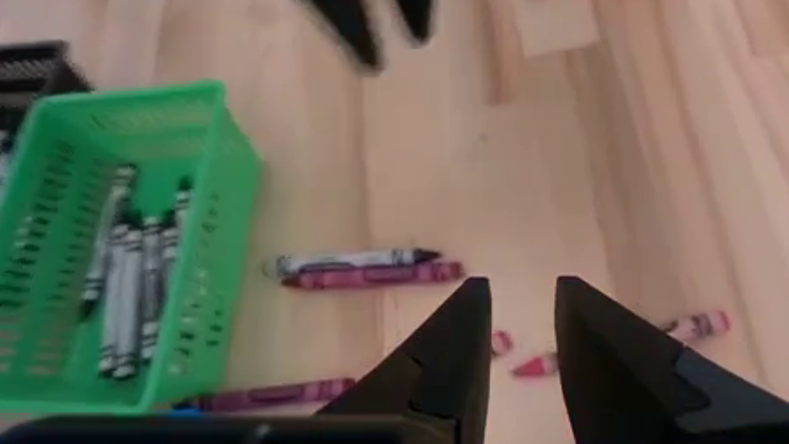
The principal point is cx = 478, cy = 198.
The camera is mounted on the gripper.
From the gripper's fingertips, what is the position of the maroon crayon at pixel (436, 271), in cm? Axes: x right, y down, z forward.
(-2.7, 1.5, 15.7)
